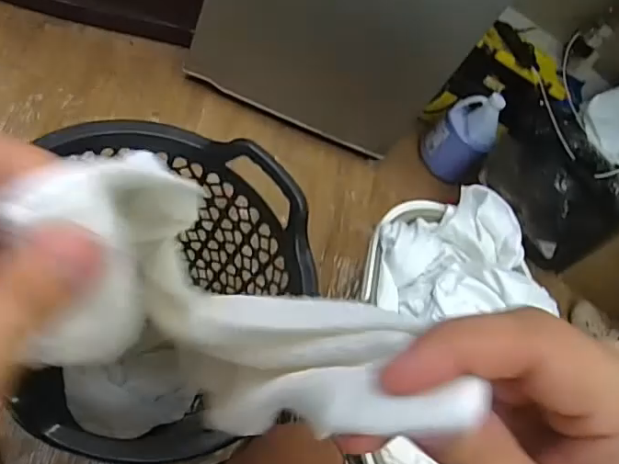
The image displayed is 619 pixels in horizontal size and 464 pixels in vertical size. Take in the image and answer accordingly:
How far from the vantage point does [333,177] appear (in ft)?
4.440

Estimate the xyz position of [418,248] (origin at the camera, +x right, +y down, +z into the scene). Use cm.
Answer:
(14.8, 1.7, 75.8)

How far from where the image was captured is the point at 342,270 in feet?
4.094

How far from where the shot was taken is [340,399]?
0.512 feet

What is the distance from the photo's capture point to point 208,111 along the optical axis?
1.299m

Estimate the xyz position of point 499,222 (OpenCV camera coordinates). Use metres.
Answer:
(0.298, -0.027, 0.844)

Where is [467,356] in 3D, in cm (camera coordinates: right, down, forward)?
(4.1, 2.9, 13.7)

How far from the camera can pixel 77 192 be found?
13.9 cm

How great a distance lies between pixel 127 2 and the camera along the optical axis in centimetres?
125.8

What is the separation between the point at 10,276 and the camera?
12.8cm

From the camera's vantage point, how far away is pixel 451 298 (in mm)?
694

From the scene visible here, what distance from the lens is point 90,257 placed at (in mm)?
141
